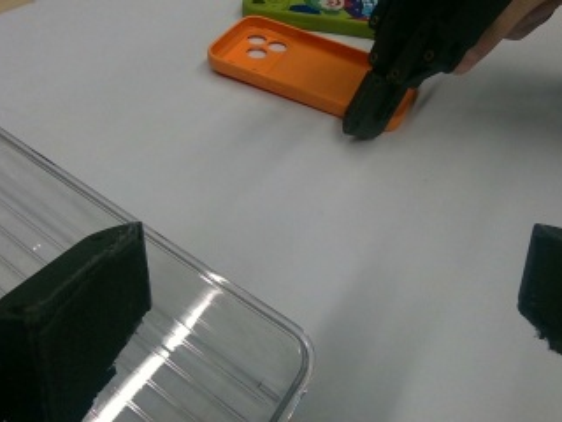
**Question:** Would you say the spot at pixel (443, 341) lies more than 10 centimetres from where the camera is?
1: Yes
2: No
**Answer:** 1

**Question:** How far is the spot at pixel (331, 20) to the spot at pixel (178, 199)?
1: 22.0 centimetres
2: 7.3 centimetres
3: 4.2 centimetres
4: 12.7 centimetres
**Answer:** 1

**Question:** Range to the spot at pixel (331, 20)?
1: 33.0 centimetres
2: 145.5 centimetres
3: 69.3 centimetres
**Answer:** 1

**Question:** What's the distance from my viewpoint to the spot at pixel (506, 46)?
1: 62.2 centimetres
2: 34.3 centimetres
**Answer:** 2

**Question:** How far is the spot at pixel (178, 199) from me, looking through this camera?
1: 85.5 centimetres
2: 21.8 centimetres
3: 43.2 centimetres
4: 169.2 centimetres
**Answer:** 2

**Question:** From where this photo was taken, how far away is the spot at pixel (525, 115)?
1: 28.3 centimetres
2: 13.2 centimetres
**Answer:** 1

**Question:** Depth estimate for the spot at pixel (115, 167), please.
1: 35.9 centimetres
2: 23.1 centimetres
**Answer:** 2

